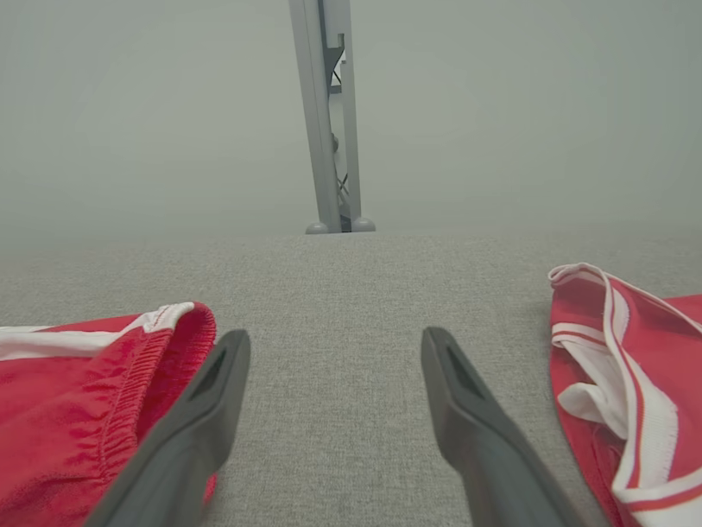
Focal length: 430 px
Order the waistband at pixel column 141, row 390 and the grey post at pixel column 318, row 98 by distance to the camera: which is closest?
The waistband

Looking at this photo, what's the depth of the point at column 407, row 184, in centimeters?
69.5 centimeters

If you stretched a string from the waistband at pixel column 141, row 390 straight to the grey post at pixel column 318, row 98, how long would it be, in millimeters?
547 millimeters

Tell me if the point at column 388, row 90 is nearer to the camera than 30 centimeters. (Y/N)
N

